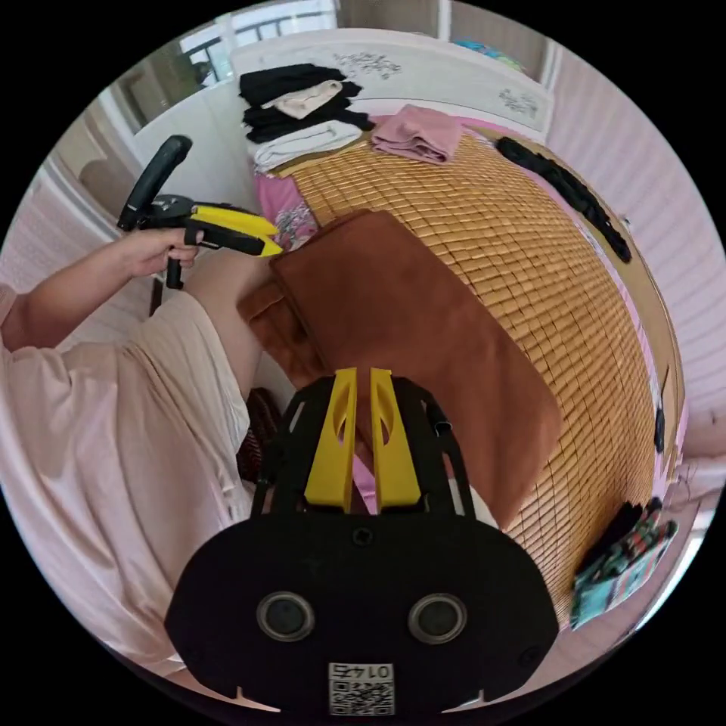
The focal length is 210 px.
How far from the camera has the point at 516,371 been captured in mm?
245

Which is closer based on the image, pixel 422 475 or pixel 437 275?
pixel 422 475

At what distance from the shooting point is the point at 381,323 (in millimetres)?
242

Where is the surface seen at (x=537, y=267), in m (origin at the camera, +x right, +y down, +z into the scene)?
(0.337, -0.205, 0.301)

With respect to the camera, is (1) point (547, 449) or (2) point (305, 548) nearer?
(2) point (305, 548)

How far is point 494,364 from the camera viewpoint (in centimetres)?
24.6

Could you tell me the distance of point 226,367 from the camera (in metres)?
0.245

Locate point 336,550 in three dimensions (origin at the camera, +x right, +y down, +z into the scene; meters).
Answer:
(-0.007, 0.044, 0.041)

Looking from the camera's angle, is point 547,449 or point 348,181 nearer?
point 547,449

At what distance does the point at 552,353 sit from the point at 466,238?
0.814ft

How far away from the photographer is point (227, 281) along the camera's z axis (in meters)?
0.247

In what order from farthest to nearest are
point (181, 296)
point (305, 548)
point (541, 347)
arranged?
1. point (541, 347)
2. point (181, 296)
3. point (305, 548)

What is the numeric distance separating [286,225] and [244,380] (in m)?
0.286

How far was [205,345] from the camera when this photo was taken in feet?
0.710

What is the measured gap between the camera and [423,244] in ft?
0.909

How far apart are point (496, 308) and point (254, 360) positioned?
0.383 metres

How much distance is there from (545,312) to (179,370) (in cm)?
54.5

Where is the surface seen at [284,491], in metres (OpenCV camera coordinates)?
(-0.026, 0.038, 0.059)

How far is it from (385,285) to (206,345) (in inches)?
9.29

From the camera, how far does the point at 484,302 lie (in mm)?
282

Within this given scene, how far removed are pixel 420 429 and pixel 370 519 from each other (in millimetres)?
41

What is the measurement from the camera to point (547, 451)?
0.744ft

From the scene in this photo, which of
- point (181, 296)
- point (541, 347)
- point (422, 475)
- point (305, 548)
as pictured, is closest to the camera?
point (305, 548)
